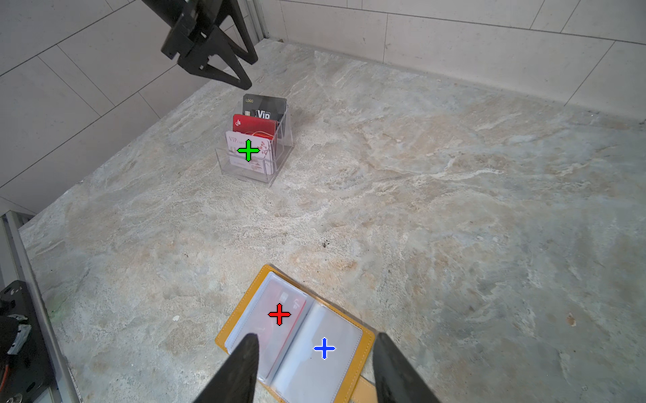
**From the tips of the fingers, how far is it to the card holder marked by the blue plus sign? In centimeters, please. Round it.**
Roughly 17 centimetres

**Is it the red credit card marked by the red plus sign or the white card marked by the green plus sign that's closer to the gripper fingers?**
The red credit card

